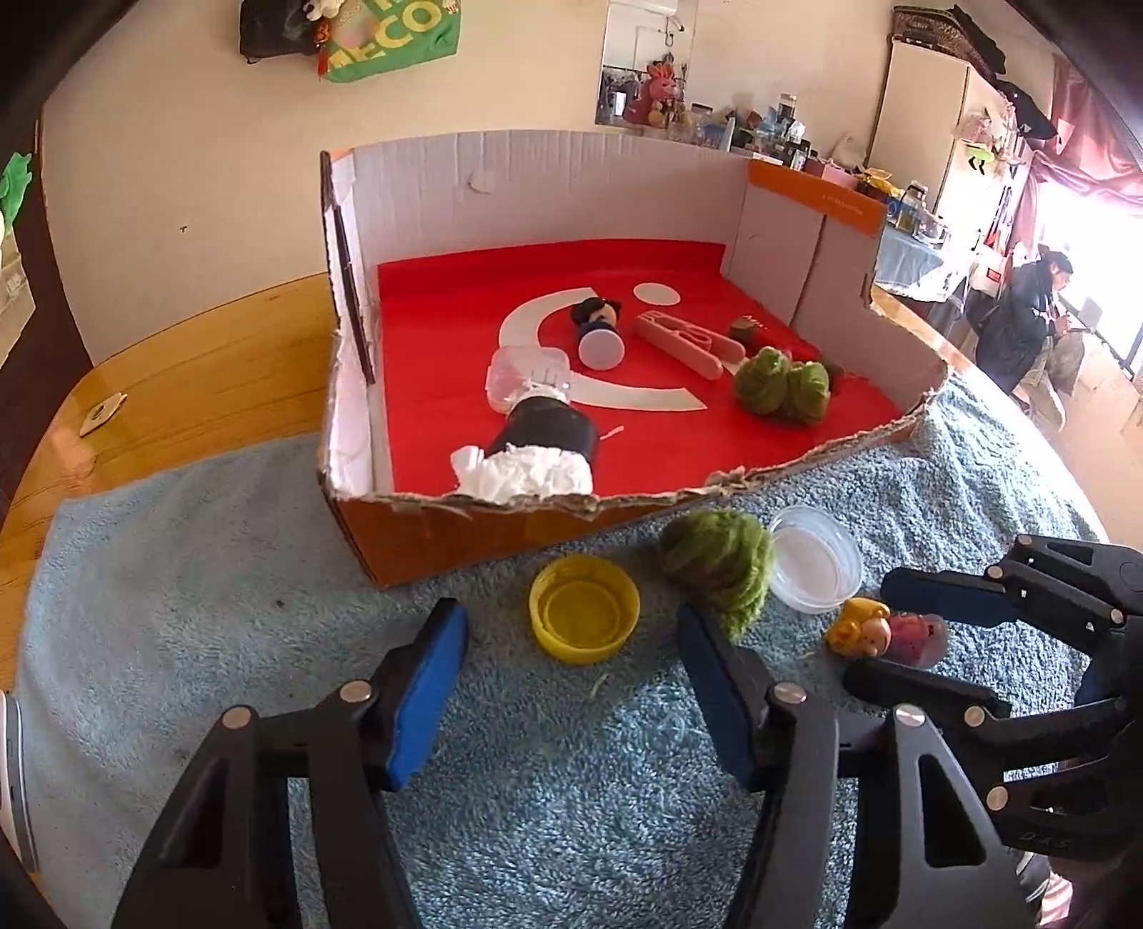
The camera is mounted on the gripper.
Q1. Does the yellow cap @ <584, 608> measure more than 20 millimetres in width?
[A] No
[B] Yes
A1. B

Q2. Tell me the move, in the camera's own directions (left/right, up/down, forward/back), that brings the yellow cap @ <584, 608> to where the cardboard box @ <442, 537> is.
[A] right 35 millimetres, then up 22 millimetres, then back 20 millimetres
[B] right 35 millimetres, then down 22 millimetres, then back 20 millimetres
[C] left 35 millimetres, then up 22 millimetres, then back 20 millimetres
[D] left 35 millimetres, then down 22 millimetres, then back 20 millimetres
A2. C

